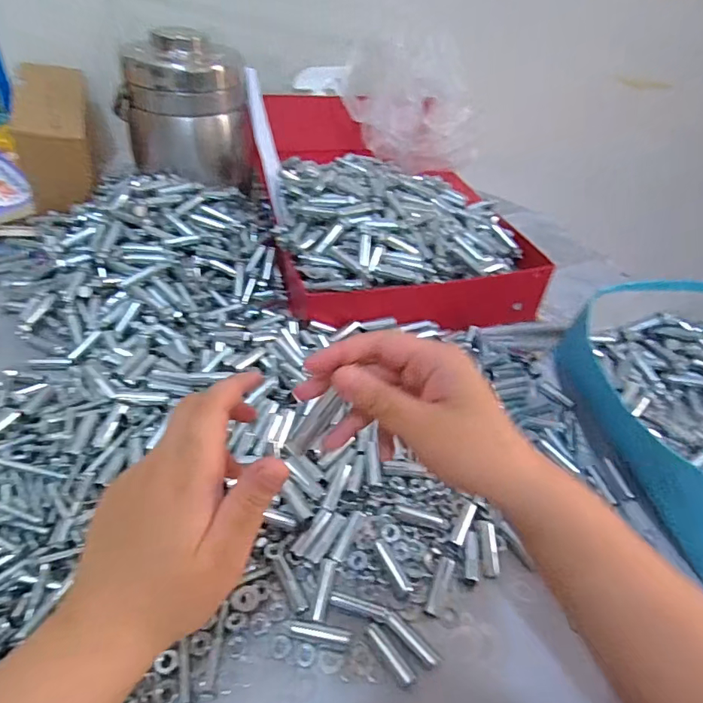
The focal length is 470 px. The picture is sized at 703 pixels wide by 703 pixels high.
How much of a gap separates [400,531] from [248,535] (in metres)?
0.170

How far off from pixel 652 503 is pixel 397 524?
0.221 meters

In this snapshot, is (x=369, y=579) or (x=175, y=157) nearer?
(x=369, y=579)

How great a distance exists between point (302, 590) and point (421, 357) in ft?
0.659

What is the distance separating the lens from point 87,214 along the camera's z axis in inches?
22.42

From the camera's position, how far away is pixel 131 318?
1.643 feet

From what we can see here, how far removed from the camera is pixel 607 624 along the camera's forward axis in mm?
235

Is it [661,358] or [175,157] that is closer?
[661,358]

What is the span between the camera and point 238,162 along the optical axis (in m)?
0.651

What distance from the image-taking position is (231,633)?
30.4 centimetres

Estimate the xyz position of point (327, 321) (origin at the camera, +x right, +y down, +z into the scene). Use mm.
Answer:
(-25, -31, 484)

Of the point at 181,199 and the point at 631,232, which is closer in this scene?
the point at 181,199

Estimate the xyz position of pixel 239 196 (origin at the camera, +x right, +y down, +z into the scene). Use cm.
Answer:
(-15.5, -21.5, 65.0)

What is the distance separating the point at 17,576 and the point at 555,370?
1.694 ft

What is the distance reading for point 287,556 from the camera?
339 millimetres

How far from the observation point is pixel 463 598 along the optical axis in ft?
1.097

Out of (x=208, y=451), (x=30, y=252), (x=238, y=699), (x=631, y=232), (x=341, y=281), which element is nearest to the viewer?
(x=208, y=451)

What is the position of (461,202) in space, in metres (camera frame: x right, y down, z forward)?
(0.150, -0.202, 0.638)

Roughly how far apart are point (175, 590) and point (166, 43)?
61.9 cm

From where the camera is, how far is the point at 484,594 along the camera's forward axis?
1.106ft

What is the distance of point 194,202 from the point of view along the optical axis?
1.927 ft

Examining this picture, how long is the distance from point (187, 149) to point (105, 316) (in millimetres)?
260

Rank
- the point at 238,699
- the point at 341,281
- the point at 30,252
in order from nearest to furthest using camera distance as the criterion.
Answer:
the point at 238,699 → the point at 341,281 → the point at 30,252
